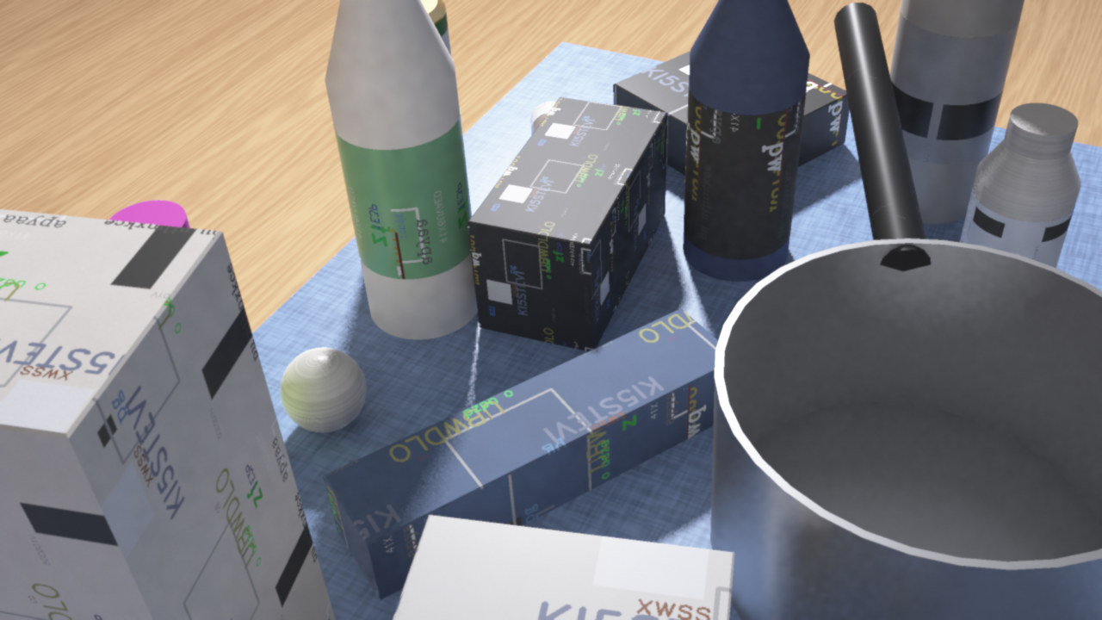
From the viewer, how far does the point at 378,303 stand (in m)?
0.58

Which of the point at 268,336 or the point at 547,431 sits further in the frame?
the point at 268,336

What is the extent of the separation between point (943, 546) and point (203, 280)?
12.55 inches

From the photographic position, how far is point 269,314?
171.7 cm

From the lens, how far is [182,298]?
290 mm

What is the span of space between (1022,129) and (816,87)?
0.618 ft

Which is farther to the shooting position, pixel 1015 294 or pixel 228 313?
pixel 1015 294

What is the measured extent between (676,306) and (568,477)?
0.14 m

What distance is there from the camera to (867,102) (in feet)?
1.74

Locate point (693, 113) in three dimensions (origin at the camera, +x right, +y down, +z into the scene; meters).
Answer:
(0.071, -0.099, 0.561)

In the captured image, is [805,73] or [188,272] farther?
[805,73]

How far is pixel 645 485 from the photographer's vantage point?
0.50 meters

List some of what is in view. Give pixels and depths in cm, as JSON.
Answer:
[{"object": "bottle", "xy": [1026, 186], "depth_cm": 52.5}]

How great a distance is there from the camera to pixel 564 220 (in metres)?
0.54

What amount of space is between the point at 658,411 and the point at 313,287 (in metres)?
0.23

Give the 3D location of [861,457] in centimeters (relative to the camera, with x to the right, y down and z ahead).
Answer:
(13.9, 6.6, 49.9)

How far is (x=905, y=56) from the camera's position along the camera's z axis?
59.1 centimetres

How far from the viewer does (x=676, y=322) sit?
52.6cm
